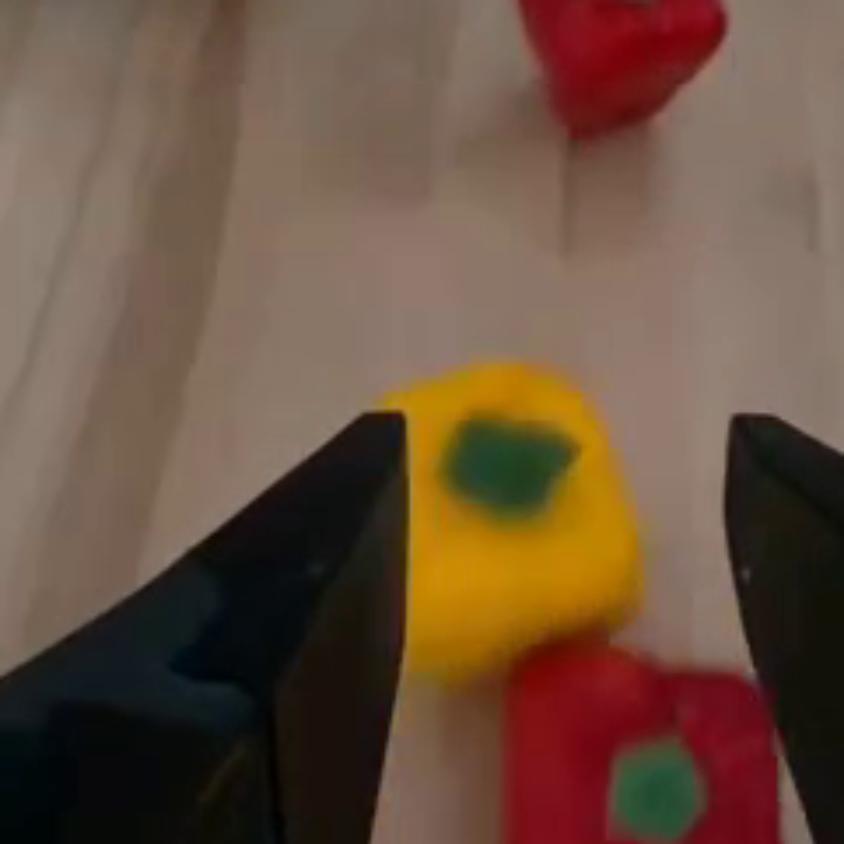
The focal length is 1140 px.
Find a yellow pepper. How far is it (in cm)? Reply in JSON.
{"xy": [520, 509], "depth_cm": 25.9}
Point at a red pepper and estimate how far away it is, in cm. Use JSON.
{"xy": [621, 5], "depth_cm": 35.8}
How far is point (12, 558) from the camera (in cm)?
31.3
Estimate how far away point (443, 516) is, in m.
0.255
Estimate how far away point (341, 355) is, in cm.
35.7
